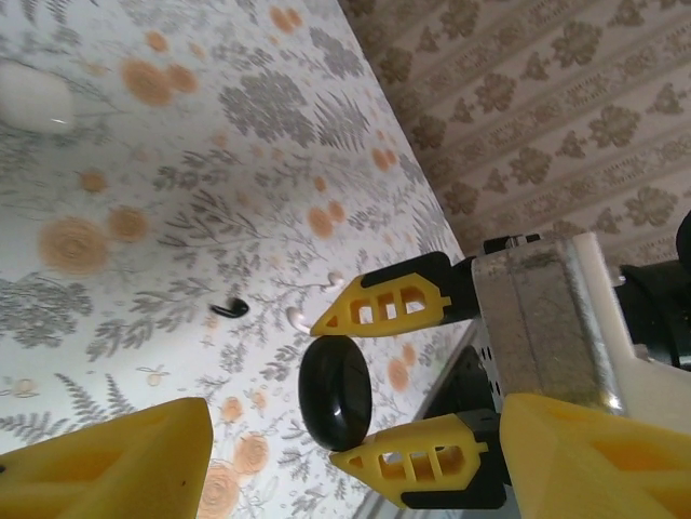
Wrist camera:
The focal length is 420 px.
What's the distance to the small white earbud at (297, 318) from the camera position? 41.1 centimetres.
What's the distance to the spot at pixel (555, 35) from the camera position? 65.6 centimetres.
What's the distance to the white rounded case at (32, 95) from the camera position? 27.3 centimetres.
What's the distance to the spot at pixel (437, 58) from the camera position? 75.4 centimetres.
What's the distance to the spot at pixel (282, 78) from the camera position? 53.2 centimetres.
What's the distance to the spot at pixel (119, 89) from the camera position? 34.7 centimetres.
